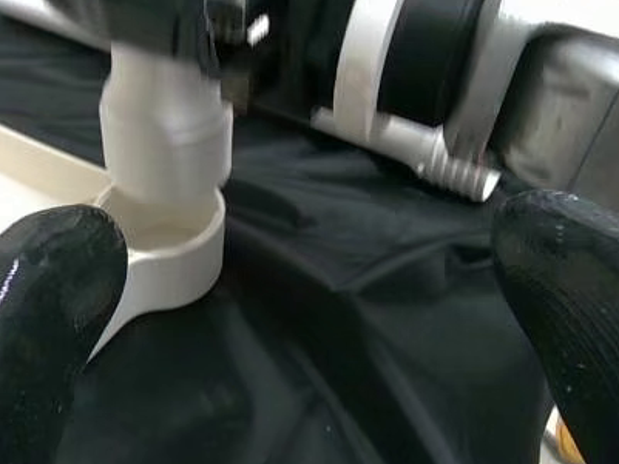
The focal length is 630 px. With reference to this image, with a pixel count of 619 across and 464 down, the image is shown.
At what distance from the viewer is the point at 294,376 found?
260mm

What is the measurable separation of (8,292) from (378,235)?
0.25 m

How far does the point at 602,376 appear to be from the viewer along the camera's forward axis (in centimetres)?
7.7

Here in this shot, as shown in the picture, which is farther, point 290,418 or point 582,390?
point 290,418

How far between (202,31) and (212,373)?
146 mm

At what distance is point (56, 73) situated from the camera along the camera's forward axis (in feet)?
1.33

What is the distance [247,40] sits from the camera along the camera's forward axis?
160mm

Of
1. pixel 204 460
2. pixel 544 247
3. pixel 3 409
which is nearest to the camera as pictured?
pixel 3 409

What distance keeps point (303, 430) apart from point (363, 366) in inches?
1.47

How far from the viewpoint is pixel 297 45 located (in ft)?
0.55

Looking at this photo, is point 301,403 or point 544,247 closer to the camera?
point 544,247

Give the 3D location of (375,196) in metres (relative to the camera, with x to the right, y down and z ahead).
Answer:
(0.034, -0.019, 0.327)

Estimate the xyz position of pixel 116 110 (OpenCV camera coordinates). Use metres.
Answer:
(-0.070, -0.044, 0.220)

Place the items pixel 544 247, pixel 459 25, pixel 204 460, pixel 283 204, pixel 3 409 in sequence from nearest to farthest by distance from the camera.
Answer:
pixel 3 409, pixel 544 247, pixel 459 25, pixel 204 460, pixel 283 204

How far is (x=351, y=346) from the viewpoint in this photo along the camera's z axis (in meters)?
0.27

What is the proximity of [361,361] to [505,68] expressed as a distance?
0.15 meters

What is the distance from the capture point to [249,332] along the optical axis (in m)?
0.27

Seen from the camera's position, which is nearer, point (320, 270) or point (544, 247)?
point (544, 247)

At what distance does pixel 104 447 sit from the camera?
0.758 ft

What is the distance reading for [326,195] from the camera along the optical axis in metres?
0.32

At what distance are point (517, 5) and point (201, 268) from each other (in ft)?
0.56

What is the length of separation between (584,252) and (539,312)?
12 mm

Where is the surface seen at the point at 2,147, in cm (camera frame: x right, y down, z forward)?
(-15.2, -4.2, 29.6)
